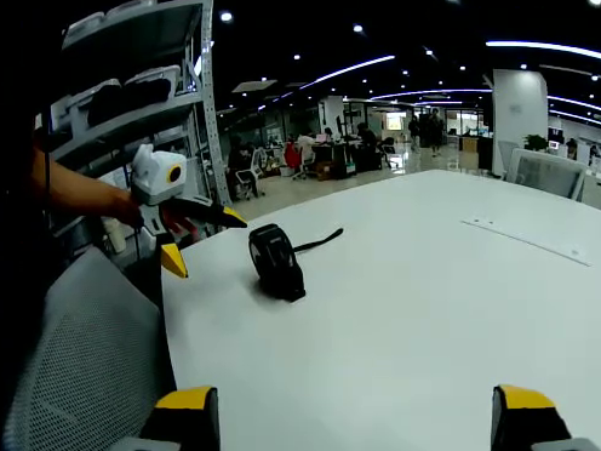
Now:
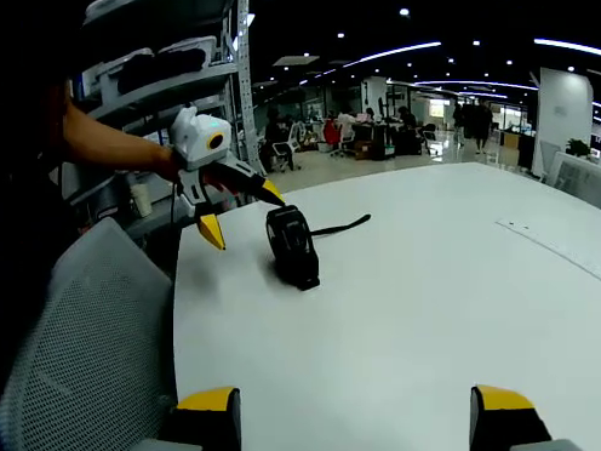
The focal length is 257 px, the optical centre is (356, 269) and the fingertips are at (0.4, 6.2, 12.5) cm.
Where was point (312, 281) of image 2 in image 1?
[299, 292]
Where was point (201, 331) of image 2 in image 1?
[198, 351]
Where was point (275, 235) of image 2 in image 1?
[259, 253]
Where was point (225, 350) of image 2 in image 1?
[225, 366]
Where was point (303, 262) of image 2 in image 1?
[288, 276]
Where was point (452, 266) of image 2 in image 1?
[428, 265]
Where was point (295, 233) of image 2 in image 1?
[278, 248]
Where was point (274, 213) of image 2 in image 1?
[256, 233]
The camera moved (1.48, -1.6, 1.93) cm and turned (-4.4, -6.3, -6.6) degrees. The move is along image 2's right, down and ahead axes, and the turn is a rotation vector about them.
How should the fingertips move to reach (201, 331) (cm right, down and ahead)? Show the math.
Match in image 1: (198, 351)
Lens distortion: too large to triangulate
Depth by eye: about 25.6 cm
Right of the camera: about -18.3 cm
Down from the camera: about 7.3 cm
Offset = (right, down, depth) - fingertips = (-18.3, 7.3, 25.6) - (0.4, 6.2, 12.5) = (-18.7, 1.1, 13.1) cm
Is that point where the fingertips would close? no
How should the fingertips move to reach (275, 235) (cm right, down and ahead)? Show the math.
Match in image 1: (259, 253)
Lens distortion: too large to triangulate
Depth by eye: about 31.4 cm
Right of the camera: about -10.4 cm
Down from the camera: about -4.3 cm
Offset = (right, down, depth) - fingertips = (-10.4, -4.3, 31.4) - (0.4, 6.2, 12.5) = (-10.8, -10.5, 18.9) cm
Is that point where the fingertips would close? no
